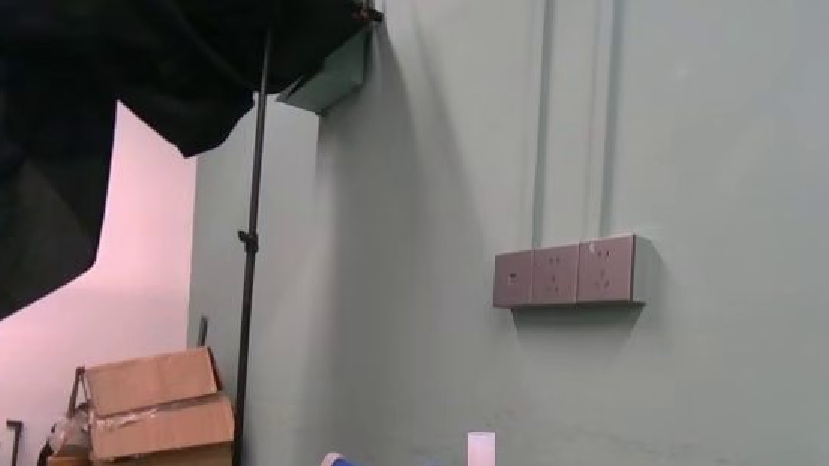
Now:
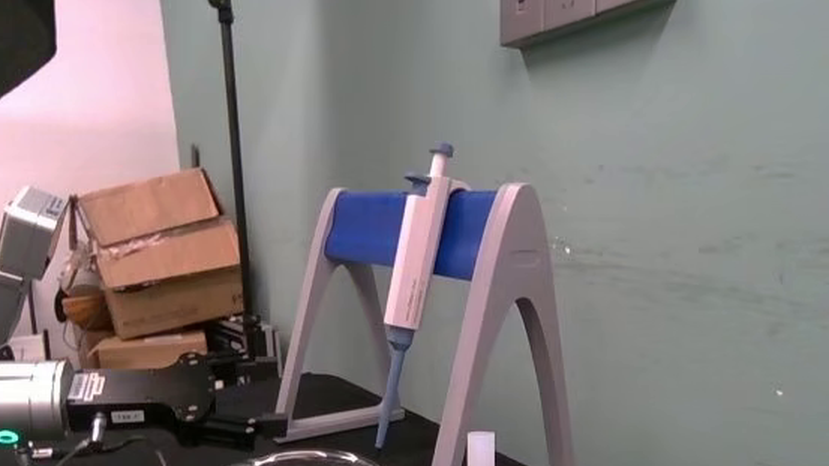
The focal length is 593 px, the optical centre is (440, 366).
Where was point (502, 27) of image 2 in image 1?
[495, 292]
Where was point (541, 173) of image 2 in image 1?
[525, 417]
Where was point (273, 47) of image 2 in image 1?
[290, 253]
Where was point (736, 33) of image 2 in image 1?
[697, 342]
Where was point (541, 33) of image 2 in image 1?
[529, 305]
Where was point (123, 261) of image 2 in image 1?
[117, 432]
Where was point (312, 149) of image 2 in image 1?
[315, 348]
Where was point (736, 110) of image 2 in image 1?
[699, 405]
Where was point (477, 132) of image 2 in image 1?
[468, 371]
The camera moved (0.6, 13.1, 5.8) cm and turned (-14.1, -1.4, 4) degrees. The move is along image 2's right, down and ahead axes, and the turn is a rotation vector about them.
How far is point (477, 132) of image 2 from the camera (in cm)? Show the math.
Same point in image 1: (468, 371)
Lens distortion: small
Without the rotation = (468, 371) rotated by (14.1, 1.4, -4) degrees = (479, 220)
Disparity in y = 220 - 132 = 88 px
Pixels from centre = 220 - 366 = -146 px
Depth = (focal length * move down - pixels from centre * move ahead) / disparity = (593 * 13.1 - (-146) * 5.8) / 88 = (7768.3 - (-846.8)) / 88 = 8615.1 / 88 = 97.9 cm
